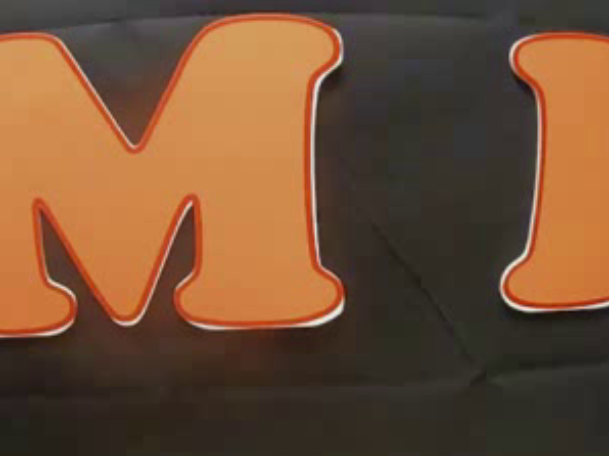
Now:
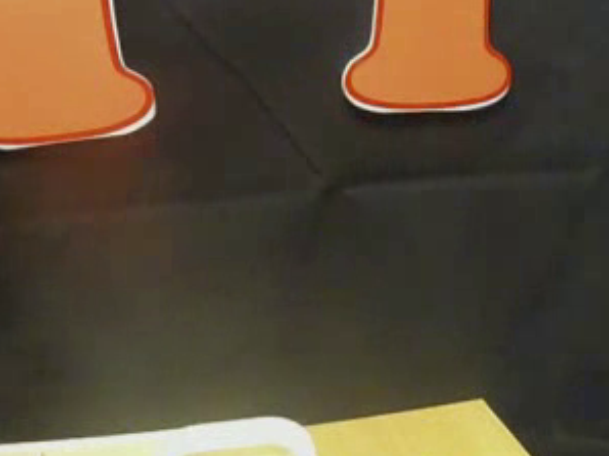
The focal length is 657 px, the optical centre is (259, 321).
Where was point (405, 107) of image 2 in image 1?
[551, 306]
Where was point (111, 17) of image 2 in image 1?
[312, 219]
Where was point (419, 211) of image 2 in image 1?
[556, 392]
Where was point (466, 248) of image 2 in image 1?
[592, 423]
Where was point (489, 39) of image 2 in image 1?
out of view
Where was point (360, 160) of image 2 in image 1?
[508, 352]
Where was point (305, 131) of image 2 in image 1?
[464, 326]
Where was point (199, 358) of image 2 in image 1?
out of view
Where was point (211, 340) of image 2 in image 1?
out of view
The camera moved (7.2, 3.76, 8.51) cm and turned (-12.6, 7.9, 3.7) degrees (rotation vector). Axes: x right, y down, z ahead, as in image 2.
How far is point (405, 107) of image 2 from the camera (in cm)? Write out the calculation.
In image 1: (551, 306)
Lens distortion: too large to triangulate
Estimated depth ≈ 53.0 cm
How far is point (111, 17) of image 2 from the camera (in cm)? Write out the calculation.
In image 1: (312, 219)
Lens distortion: too large to triangulate
Estimated depth ≈ 43.9 cm
